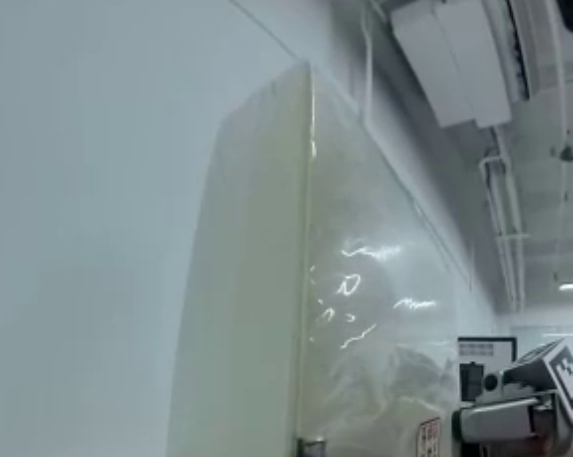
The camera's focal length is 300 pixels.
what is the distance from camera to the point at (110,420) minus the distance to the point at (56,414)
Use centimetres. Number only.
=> 5.5
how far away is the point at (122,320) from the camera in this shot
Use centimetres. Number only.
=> 47.6
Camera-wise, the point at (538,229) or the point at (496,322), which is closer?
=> point at (538,229)
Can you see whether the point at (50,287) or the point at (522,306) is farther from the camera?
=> point at (522,306)
